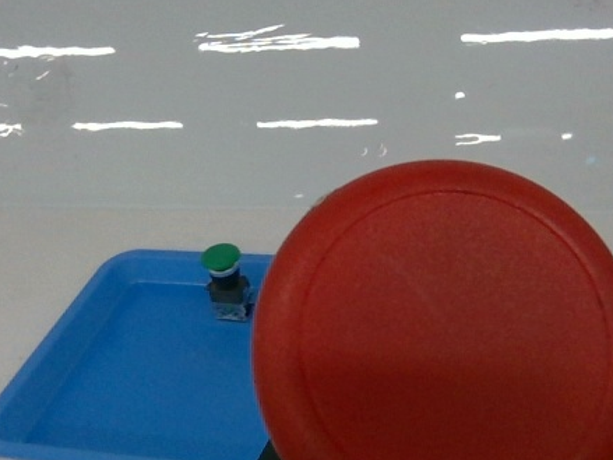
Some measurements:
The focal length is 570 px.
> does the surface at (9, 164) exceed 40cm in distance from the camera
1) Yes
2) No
1)
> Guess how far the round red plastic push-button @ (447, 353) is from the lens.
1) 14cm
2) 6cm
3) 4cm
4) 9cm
2)
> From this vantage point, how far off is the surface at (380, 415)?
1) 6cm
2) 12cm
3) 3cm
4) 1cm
1)
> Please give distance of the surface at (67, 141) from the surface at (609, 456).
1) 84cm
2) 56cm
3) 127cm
1)
